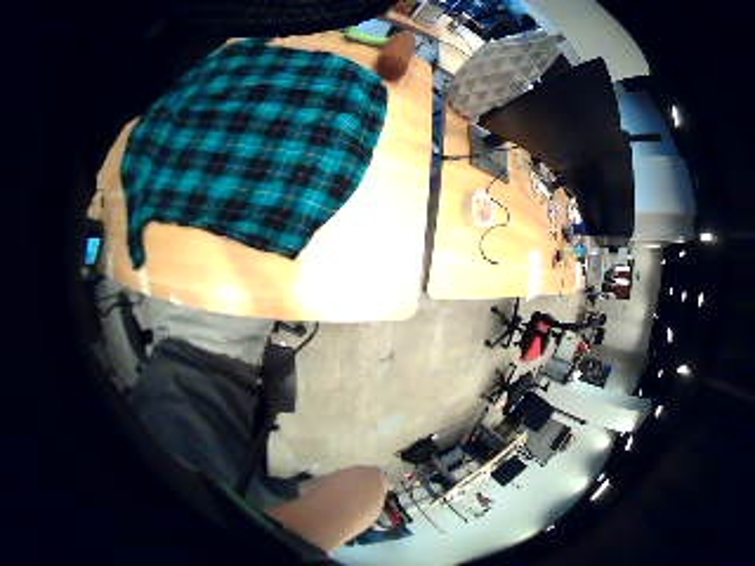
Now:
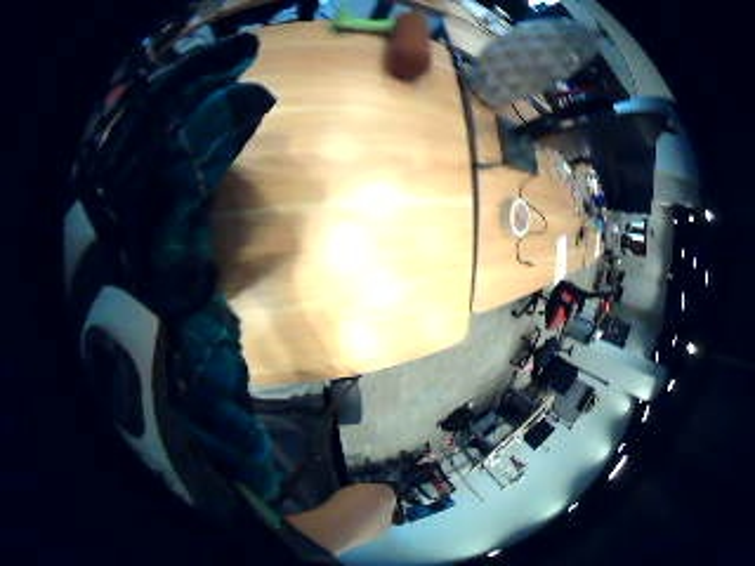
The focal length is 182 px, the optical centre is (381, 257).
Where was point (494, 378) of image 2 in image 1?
[463, 412]
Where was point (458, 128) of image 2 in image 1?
[424, 119]
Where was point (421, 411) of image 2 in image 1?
[380, 437]
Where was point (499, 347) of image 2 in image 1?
[470, 378]
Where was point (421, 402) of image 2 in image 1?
[380, 425]
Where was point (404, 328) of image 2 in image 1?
[348, 273]
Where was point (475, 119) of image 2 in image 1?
[446, 122]
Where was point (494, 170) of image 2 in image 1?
[459, 165]
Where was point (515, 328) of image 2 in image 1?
[488, 360]
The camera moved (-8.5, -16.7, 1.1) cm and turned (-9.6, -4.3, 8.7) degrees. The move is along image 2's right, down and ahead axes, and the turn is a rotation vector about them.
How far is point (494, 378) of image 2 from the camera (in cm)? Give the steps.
Same point in image 1: (463, 412)
Lens distortion: too large to triangulate
Depth by eye ≈ 187.2 cm
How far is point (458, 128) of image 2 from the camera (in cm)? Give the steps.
Same point in image 1: (424, 119)
Lens distortion: too large to triangulate
Depth by eye ≈ 32.0 cm
